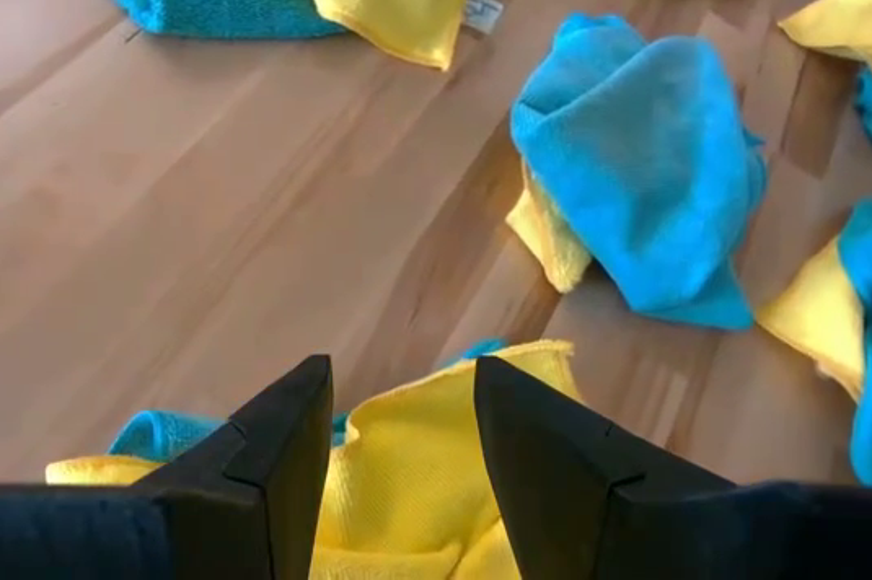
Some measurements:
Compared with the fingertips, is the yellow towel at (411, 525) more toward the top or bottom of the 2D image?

Bottom.

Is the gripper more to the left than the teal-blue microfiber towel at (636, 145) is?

Yes.

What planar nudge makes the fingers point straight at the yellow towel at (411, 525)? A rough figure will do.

Right: 10 millimetres; down: 112 millimetres.

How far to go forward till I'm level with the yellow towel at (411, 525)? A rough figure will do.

Around 78 millimetres.

